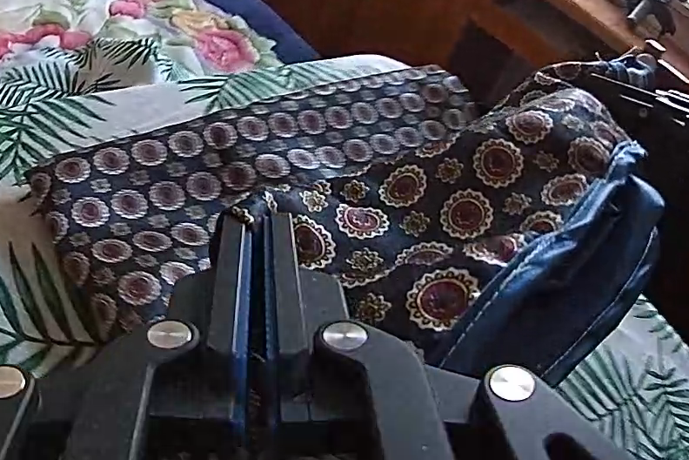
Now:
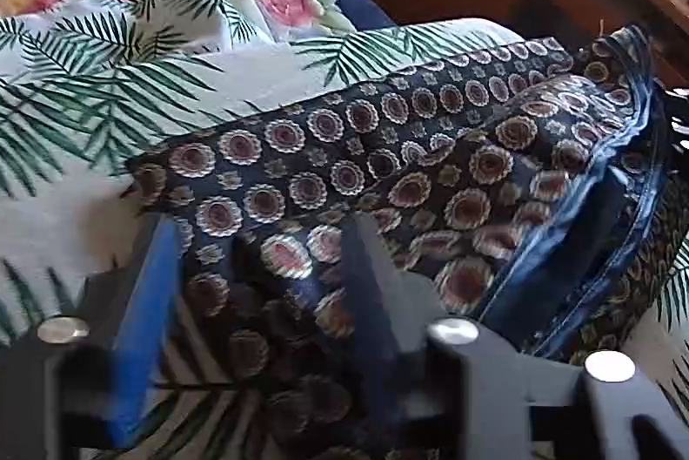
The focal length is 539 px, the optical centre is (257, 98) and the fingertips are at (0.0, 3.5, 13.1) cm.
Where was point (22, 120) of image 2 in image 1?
out of view
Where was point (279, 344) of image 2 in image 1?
[127, 308]
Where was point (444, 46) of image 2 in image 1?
[324, 79]
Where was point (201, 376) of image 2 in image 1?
[69, 335]
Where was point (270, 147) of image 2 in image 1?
[135, 161]
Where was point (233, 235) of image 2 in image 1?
[101, 226]
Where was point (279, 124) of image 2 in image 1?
[145, 142]
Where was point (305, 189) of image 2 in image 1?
[164, 194]
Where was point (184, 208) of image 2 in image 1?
[62, 205]
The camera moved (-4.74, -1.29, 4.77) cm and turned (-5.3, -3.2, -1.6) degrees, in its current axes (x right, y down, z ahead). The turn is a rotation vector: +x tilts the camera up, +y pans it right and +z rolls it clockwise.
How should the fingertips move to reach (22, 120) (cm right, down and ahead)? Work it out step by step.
Match in image 1: out of view, so can't triangulate
Depth by eye ≈ 19.8 cm
Right of the camera ≈ -9.3 cm
Down from the camera ≈ 0.9 cm
Offset = (right, down, depth) − fingertips = (-9.3, 0.9, 19.8) − (0.0, 3.5, 13.1) = (-9.3, -2.6, 6.7) cm
Between the fingers? no
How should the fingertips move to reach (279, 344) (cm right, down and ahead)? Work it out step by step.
Match in image 1: (127, 308)
Lens distortion: too large to triangulate
Depth by eye ≈ 14.2 cm
Right of the camera ≈ 0.6 cm
Down from the camera ≈ 7.0 cm
Offset = (right, down, depth) − fingertips = (0.6, 7.0, 14.2) − (0.0, 3.5, 13.1) = (0.6, 3.5, 1.1) cm
Between the fingers? no
